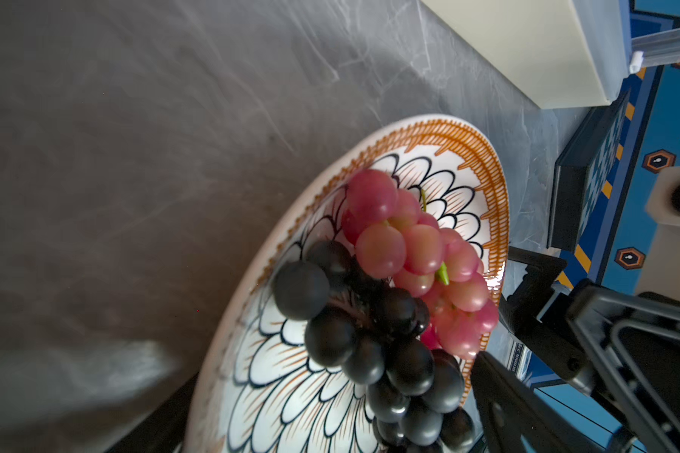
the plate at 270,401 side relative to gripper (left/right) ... Left.
